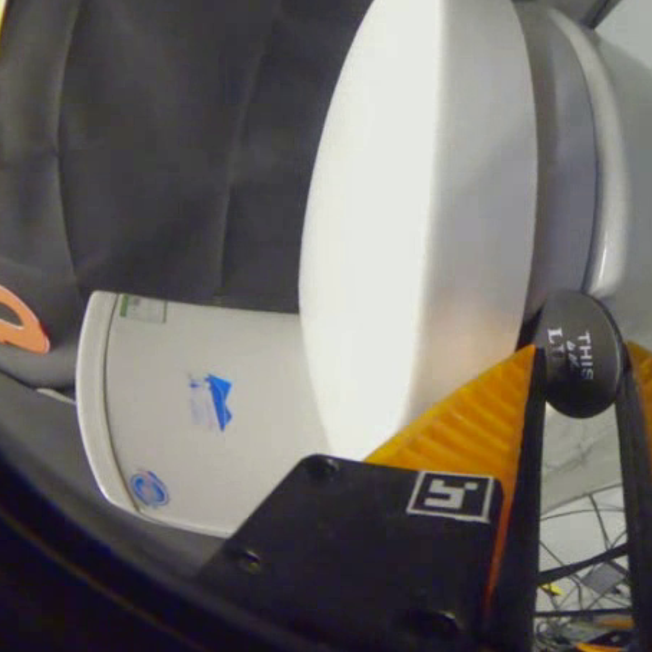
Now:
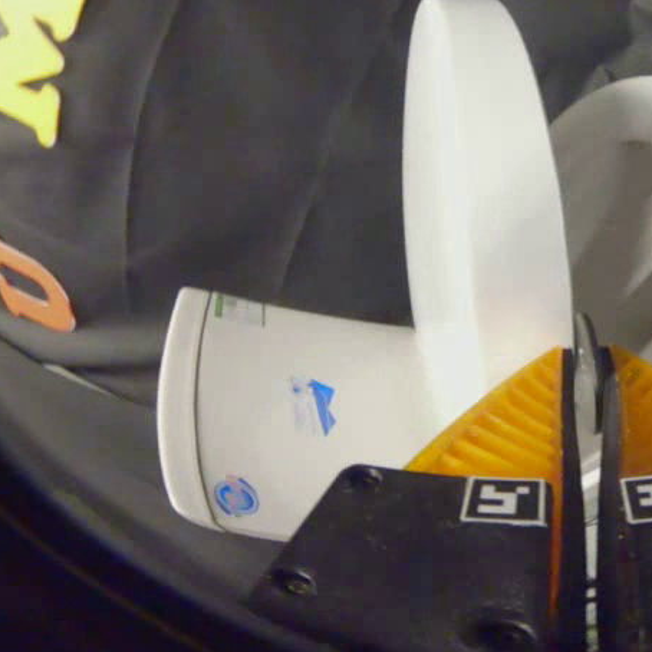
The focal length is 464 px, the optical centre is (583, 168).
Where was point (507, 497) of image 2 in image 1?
on the gripper
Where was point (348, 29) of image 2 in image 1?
[242, 13]
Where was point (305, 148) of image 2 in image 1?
[217, 139]
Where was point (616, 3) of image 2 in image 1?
out of view
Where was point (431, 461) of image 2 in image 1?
on the gripper
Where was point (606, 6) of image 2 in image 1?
out of view
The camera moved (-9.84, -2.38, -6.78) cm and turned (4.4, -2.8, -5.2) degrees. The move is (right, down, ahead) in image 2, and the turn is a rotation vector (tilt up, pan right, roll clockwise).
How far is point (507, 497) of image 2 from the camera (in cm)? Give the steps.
Match in image 1: it moves with the camera, so can't triangulate
Estimated depth ≈ 6.0 cm
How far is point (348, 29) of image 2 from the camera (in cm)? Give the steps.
Match in image 1: (242, 13)
Lens distortion: too large to triangulate
Estimated depth ≈ 64.0 cm
